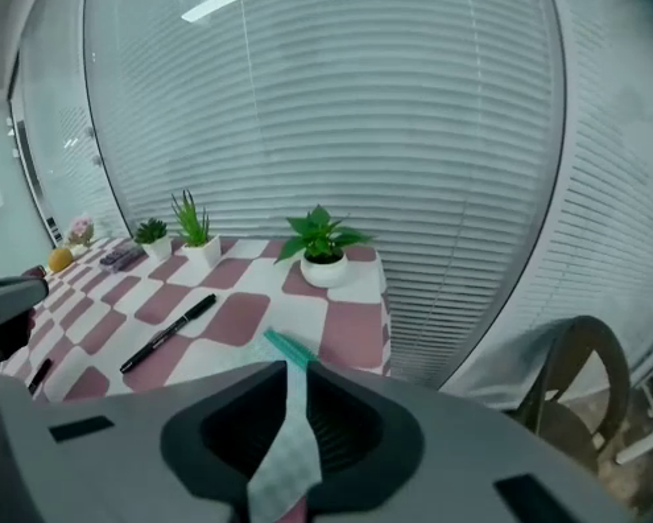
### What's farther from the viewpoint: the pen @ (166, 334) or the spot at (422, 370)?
The spot at (422, 370)

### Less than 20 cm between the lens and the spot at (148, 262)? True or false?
False

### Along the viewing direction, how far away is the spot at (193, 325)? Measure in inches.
8 in

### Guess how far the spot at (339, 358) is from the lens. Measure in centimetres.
18 cm

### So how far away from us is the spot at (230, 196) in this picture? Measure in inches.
15 in

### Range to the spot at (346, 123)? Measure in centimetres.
28 cm

